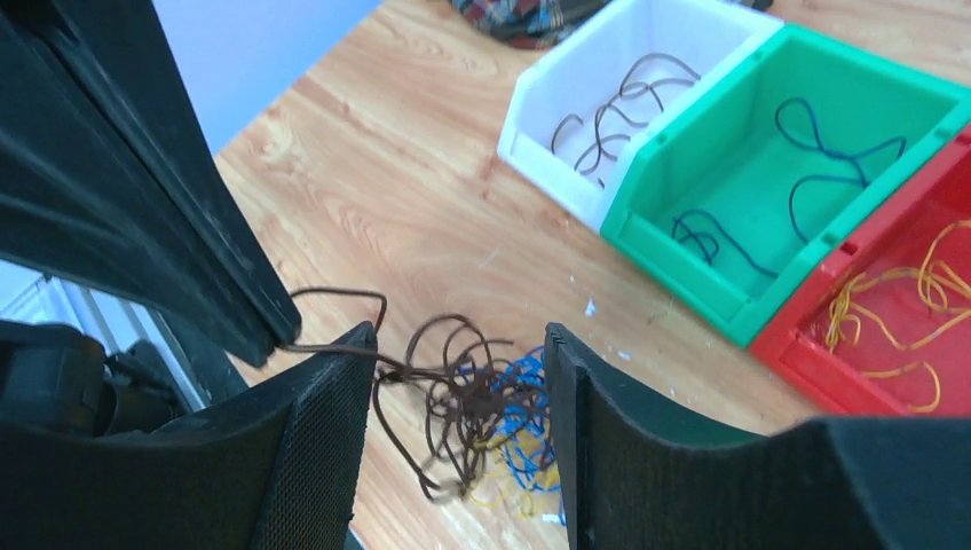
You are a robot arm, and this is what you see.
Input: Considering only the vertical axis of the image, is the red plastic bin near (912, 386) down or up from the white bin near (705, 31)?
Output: down
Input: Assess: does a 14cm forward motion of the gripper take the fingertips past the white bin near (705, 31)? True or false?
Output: False
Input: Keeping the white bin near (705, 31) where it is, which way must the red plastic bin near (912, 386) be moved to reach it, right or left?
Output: left
